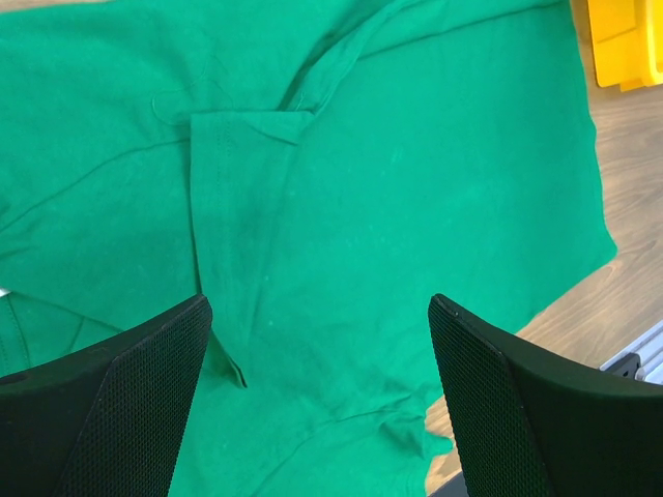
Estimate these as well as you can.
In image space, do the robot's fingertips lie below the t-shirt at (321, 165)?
Yes.
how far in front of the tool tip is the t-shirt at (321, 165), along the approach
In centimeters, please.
15.1 cm.
